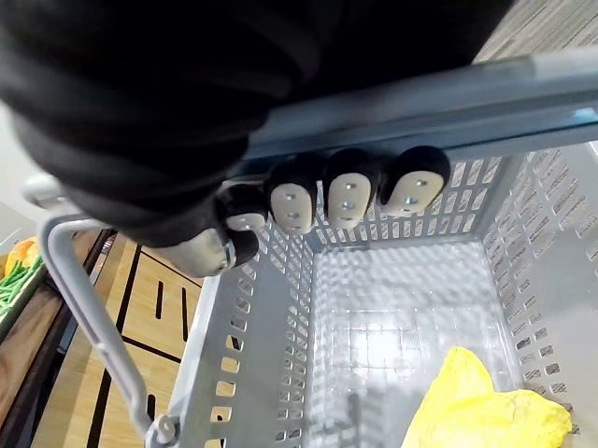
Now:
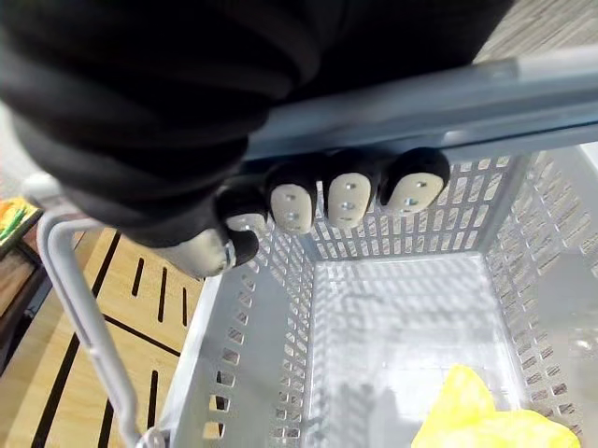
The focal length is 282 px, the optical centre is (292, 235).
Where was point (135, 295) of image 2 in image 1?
[158, 318]
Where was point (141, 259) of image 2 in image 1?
[160, 283]
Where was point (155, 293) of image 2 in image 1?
[177, 314]
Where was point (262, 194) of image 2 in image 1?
on the gripper
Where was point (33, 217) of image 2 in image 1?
hidden
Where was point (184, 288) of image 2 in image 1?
hidden
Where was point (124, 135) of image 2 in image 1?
on the gripper
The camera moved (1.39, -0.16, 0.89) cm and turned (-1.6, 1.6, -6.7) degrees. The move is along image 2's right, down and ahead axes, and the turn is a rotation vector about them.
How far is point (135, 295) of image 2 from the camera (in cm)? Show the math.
Same point in image 1: (158, 318)
Lens distortion: small
Without the rotation = (158, 318) rotated by (1.6, -1.6, 6.7) degrees = (141, 294)
Parallax in x = 141 - 135 = 6 px, too small to triangulate
Depth by eye ~ 79.7 cm
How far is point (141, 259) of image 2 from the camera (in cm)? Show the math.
Same point in image 1: (160, 283)
Lens distortion: small
Without the rotation = (160, 283) rotated by (1.6, -1.6, 6.7) degrees = (146, 259)
Parallax in x = 146 - 141 = 5 px, too small to triangulate
Depth by eye ~ 95.9 cm
